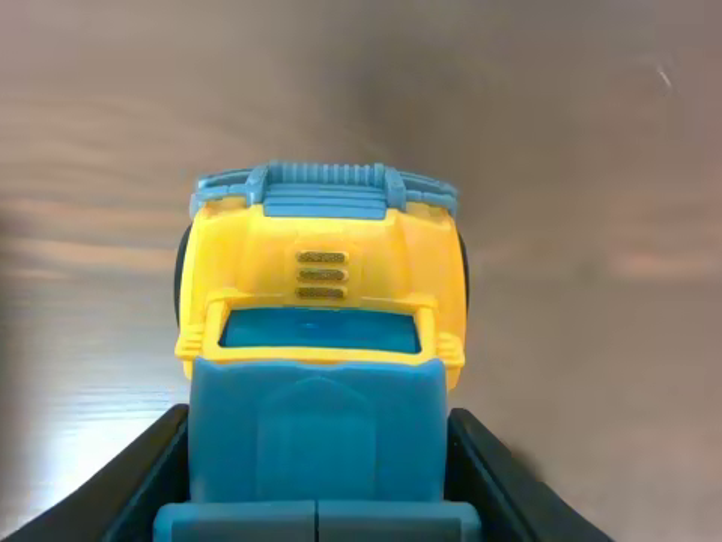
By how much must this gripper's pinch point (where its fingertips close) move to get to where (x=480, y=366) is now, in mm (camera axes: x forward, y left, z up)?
(253, -91, -32)

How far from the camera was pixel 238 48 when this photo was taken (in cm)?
34.3

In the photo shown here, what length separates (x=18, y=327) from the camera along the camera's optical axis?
30.7 centimetres

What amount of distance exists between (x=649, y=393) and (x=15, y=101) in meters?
0.49

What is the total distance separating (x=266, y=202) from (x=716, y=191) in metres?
0.41

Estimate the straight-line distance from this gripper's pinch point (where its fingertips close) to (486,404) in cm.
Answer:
27.4

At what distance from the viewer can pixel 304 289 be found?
82mm

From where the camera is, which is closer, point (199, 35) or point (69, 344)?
point (69, 344)

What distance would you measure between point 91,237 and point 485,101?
0.30m

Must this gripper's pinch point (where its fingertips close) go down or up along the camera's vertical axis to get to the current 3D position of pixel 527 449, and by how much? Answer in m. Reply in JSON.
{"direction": "down", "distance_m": 0.088}

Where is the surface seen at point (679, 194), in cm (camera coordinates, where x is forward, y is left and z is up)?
(37.8, -23.1, 5.6)

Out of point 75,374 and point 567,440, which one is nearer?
point 75,374

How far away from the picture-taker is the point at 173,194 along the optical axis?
1.078 feet

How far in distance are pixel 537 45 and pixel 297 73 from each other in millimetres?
180

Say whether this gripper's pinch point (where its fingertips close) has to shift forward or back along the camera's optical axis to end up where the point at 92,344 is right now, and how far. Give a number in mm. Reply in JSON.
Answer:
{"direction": "forward", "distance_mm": 219}

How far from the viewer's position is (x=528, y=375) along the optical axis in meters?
0.35

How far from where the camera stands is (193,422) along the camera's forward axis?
0.07 meters

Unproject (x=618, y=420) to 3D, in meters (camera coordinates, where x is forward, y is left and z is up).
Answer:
(0.357, -0.178, -0.104)

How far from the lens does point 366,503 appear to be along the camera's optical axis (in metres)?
0.07

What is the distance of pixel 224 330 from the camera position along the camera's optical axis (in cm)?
7.9

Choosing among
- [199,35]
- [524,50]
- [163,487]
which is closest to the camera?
[163,487]

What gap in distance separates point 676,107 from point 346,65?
0.25 metres

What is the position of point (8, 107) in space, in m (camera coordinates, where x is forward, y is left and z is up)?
(0.317, 0.248, 0.115)

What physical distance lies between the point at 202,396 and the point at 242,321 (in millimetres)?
14

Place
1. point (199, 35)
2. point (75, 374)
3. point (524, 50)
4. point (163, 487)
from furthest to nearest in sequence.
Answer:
1. point (524, 50)
2. point (199, 35)
3. point (75, 374)
4. point (163, 487)

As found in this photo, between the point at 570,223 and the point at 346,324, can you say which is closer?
the point at 346,324

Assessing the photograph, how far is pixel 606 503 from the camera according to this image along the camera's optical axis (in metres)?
0.35
